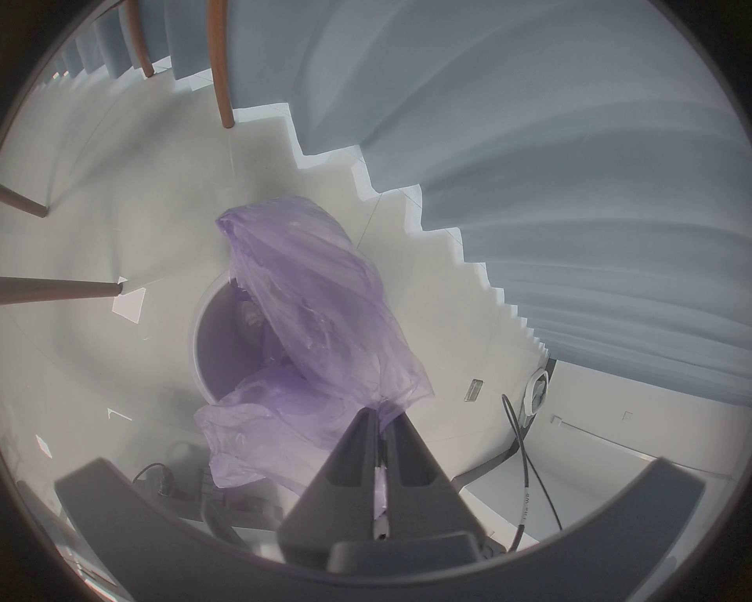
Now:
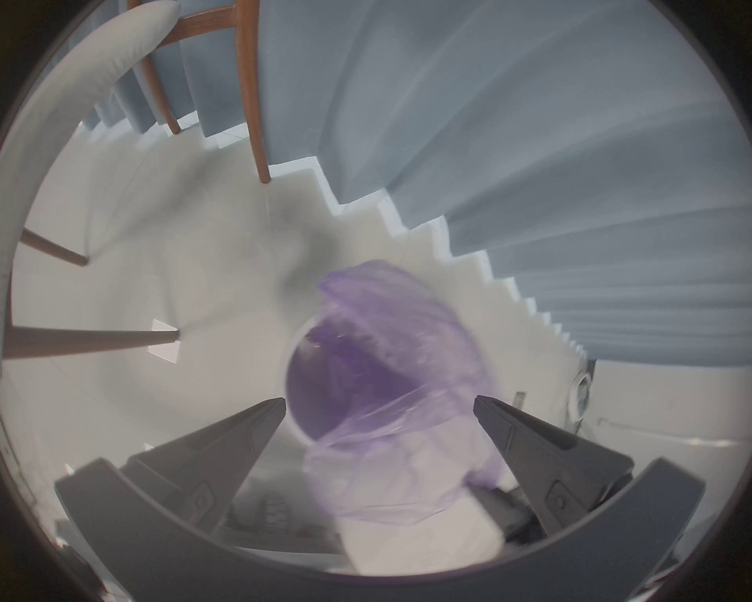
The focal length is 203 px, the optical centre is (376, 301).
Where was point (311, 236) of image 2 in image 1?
[268, 188]
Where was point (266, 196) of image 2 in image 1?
[229, 143]
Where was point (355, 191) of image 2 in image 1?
[321, 141]
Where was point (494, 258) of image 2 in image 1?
[467, 239]
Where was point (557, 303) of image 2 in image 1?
[526, 297]
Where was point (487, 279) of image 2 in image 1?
[458, 261]
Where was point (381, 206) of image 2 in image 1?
[354, 167]
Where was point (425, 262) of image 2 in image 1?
[393, 232]
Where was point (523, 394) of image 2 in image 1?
[480, 382]
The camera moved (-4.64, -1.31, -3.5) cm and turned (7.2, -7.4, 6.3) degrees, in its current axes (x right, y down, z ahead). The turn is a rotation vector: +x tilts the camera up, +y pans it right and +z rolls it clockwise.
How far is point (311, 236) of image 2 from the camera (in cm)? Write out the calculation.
Same point in image 1: (268, 188)
Lens distortion: too large to triangulate
Depth by eye ≈ 45.9 cm
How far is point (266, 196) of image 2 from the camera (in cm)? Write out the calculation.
Same point in image 1: (229, 143)
Lens distortion: too large to triangulate
Depth by eye ≈ 41.5 cm
